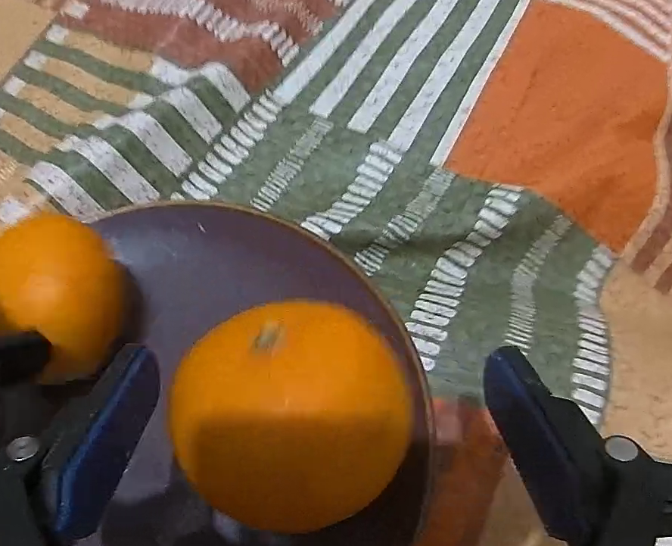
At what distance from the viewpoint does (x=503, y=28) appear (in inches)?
10.15

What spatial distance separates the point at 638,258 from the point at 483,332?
0.113 m

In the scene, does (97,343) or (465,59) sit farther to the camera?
(465,59)

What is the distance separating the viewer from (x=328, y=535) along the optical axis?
0.131m

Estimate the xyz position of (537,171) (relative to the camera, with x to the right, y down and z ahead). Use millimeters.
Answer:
(100, -48, 211)

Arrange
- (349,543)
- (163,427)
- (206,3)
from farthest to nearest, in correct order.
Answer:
(206,3) > (163,427) > (349,543)

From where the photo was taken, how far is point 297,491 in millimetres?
105

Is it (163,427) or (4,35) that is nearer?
(163,427)

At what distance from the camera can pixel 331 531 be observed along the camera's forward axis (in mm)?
131

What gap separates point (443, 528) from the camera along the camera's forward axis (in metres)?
0.137

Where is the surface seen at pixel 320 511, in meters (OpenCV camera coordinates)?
(-0.003, 0.061, 0.109)

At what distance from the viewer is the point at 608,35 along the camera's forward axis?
10.05 inches

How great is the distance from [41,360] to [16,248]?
42 millimetres

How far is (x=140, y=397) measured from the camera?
0.097m

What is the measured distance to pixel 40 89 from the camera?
24.4cm

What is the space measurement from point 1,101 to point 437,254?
0.295 meters

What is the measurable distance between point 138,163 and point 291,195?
76 millimetres

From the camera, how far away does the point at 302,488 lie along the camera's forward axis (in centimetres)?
10.5

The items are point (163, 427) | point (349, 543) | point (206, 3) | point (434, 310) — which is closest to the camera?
point (349, 543)

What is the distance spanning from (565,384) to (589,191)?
10.2cm

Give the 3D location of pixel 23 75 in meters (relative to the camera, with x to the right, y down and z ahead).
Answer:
(-0.217, -0.133, 0.250)

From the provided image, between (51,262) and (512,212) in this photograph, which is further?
(512,212)

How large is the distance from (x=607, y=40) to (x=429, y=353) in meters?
0.252
